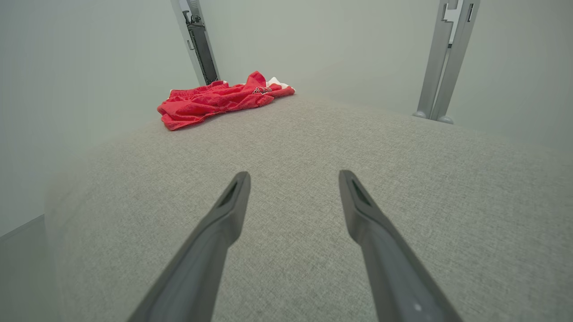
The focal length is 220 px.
How far back from the lens is the garment at x=215, y=100 in m?
=> About 0.41 m.
From the camera, how far is the spot at pixel x=300, y=264 in m?
=> About 0.17 m.
Is the spot at pixel x=241, y=69 located more distant from the camera compared to the spot at pixel x=458, y=271? (yes/no)
=> Yes.
how far away is the spot at pixel x=361, y=70 from the camera in this shot
I need it in m.
=> About 0.69 m.
Which object has the greater depth, the spot at pixel x=332, y=112 or the spot at pixel x=512, y=225?
=> The spot at pixel x=332, y=112.
Estimate how far from the lens the spot at pixel x=434, y=182 is. I need it in m.
=> About 0.22 m.
how far is the spot at pixel x=512, y=225 from the garment at x=215, y=100 in real life
I need it in m.
=> About 0.43 m.
